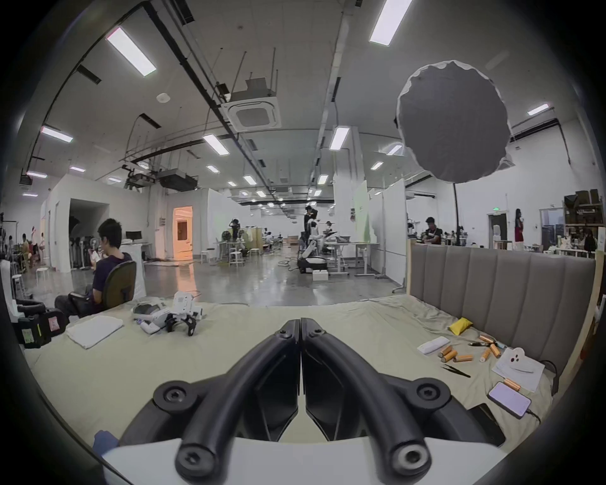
For this image, determine the depth of pixel <220, 258>.
a. 11.75 metres
b. 6.23 metres
b
For this image, determine the depth of pixel <371, 263>.
a. 4.20 metres
b. 9.11 metres
a
For this image, determine the depth of pixel <231, 375>.
a. 0.05 metres
b. 0.14 metres
c. 0.09 metres
a
For this image, determine the depth of pixel <315, 228>.
a. 4.17 metres
b. 8.07 metres
a
For this image, determine the depth of pixel <327, 231>.
a. 9.03 metres
b. 4.35 metres
b
For this image, determine the depth of pixel <240, 121>.
a. 0.36 metres
b. 0.72 metres
c. 1.45 metres
d. 2.94 metres
d
